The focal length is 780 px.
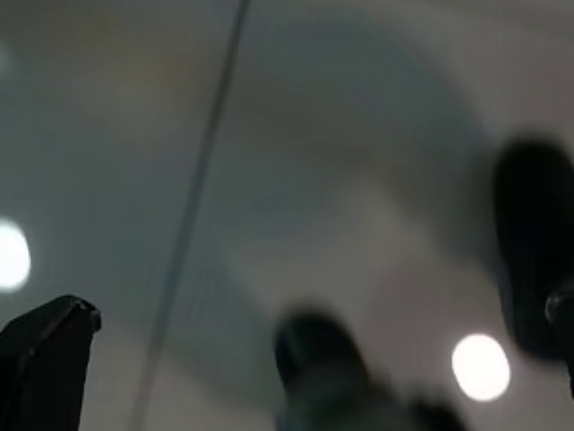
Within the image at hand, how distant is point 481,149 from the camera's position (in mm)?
669

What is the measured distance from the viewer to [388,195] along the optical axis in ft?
2.176

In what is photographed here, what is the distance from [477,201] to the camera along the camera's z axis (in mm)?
671

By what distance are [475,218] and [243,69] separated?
237 millimetres

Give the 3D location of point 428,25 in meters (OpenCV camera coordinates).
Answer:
(0.121, -0.161, 0.659)

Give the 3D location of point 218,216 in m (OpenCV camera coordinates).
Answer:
(-0.057, 0.001, 0.650)

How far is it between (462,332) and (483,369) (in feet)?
0.123

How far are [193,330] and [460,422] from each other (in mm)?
369

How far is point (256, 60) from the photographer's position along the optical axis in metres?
0.647

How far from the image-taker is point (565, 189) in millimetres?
647

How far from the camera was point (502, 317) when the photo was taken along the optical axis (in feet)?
2.229

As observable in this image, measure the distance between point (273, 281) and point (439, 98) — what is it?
0.691 feet

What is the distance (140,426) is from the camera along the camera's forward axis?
65.3 cm

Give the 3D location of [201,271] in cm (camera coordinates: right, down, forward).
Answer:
(-7.2, 4.8, 65.1)

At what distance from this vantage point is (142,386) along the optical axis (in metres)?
0.651

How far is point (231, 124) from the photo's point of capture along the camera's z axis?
64.8 cm

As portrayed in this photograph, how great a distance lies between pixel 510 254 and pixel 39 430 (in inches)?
24.17
